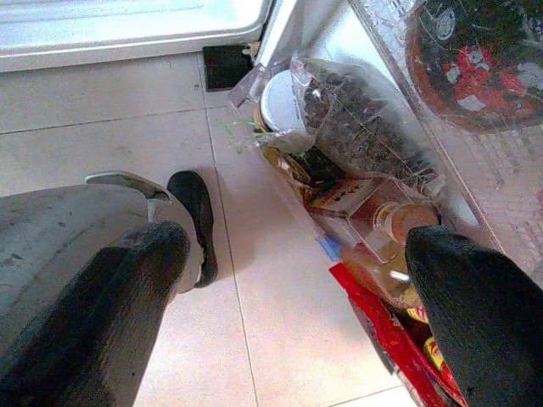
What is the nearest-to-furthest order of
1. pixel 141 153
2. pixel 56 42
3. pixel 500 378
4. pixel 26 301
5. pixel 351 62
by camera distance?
pixel 500 378 → pixel 26 301 → pixel 351 62 → pixel 56 42 → pixel 141 153

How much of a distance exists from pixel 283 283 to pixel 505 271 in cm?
59.1

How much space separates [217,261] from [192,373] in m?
0.213

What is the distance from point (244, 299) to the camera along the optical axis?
2.078 ft

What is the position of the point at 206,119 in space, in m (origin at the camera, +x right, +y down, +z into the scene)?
(-0.115, -0.141, 0.611)

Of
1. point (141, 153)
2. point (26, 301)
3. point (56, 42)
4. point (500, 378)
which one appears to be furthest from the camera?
point (141, 153)

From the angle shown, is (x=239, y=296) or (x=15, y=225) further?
(x=239, y=296)

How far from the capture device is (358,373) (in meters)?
0.670

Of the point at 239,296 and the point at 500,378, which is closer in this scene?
the point at 500,378

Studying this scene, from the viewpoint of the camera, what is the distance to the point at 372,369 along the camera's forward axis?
26.37 inches

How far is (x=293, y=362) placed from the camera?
651 mm

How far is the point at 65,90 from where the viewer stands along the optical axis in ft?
1.877

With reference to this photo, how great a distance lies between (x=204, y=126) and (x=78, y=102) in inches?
8.37

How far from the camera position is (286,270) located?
641mm

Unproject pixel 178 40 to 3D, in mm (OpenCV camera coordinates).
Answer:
(-145, -249, 536)

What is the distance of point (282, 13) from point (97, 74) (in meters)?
0.371

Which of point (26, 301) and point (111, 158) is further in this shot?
point (111, 158)

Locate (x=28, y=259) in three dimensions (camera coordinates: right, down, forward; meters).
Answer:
(-0.080, 0.020, 0.113)

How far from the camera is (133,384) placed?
0.075m

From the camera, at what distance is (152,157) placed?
605mm

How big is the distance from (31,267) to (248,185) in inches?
20.48

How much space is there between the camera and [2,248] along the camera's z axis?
112 mm

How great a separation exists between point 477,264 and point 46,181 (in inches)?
26.05
